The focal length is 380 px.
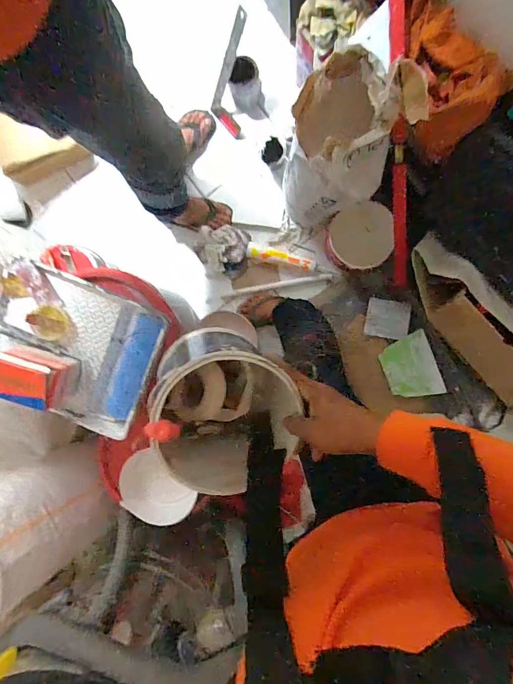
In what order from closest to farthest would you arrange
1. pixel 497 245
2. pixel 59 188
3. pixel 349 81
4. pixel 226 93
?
1. pixel 349 81
2. pixel 497 245
3. pixel 226 93
4. pixel 59 188

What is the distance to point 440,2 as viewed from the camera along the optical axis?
665 millimetres

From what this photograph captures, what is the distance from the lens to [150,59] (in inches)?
42.87

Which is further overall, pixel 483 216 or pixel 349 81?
pixel 483 216

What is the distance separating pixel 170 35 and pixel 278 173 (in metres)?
0.48

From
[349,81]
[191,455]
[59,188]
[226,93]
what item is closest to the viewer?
[191,455]

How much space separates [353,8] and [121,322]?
0.84 metres

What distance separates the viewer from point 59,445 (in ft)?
2.95

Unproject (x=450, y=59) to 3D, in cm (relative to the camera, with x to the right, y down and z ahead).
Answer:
(35.2, -51.3, 69.4)

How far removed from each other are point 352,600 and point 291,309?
2.566 ft

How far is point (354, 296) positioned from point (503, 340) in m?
0.36

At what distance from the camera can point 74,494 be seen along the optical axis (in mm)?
900

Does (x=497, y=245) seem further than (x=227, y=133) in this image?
No

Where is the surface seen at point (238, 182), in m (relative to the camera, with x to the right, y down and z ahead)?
(-0.052, -0.473, 1.136)

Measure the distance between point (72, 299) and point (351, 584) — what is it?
0.72 m

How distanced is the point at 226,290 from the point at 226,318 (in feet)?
0.31

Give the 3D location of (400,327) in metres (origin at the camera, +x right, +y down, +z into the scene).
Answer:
(0.364, -0.037, 0.964)

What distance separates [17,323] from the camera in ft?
2.68

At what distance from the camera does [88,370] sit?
82.2 cm

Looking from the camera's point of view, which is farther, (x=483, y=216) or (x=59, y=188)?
(x=59, y=188)

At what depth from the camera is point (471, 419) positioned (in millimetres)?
905

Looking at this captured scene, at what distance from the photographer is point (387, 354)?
97.7 cm

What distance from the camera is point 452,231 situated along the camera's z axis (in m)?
0.82
